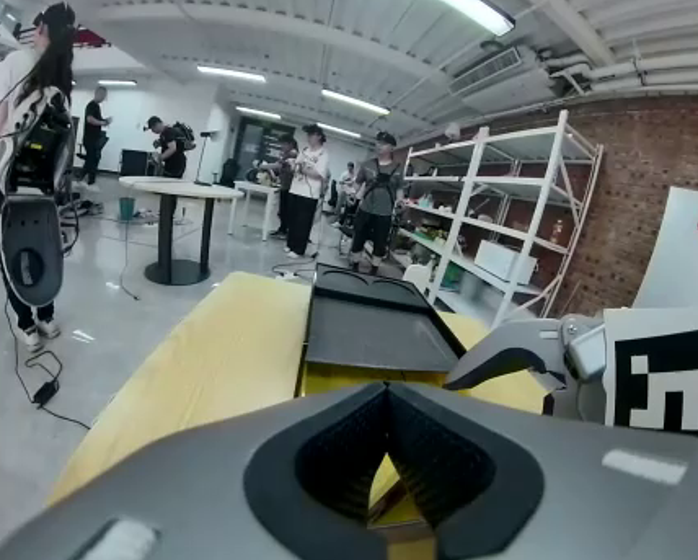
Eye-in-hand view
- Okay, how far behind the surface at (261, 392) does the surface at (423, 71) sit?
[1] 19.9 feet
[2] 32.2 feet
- 1
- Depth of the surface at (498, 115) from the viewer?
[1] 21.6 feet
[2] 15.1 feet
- 1
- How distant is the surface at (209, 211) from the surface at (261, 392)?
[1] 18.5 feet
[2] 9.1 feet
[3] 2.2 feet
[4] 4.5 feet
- 1
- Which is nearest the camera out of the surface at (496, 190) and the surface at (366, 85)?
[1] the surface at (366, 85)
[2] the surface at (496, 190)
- 2
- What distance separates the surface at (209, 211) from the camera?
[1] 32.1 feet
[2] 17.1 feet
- 2
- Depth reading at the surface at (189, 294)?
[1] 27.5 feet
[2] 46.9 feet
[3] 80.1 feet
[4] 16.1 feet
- 4
